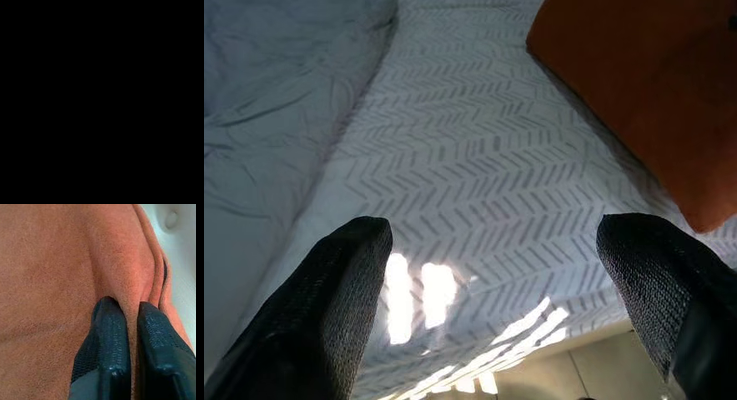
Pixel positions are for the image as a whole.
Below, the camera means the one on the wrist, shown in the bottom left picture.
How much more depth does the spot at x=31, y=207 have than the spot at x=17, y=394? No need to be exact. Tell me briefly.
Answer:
That's about 27mm.
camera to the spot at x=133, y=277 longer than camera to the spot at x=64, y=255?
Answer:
no
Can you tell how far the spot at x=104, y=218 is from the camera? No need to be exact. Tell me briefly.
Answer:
It's roughly 105mm from the lens.
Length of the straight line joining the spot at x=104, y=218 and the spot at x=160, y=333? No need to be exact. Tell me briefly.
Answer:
Approximately 61mm.
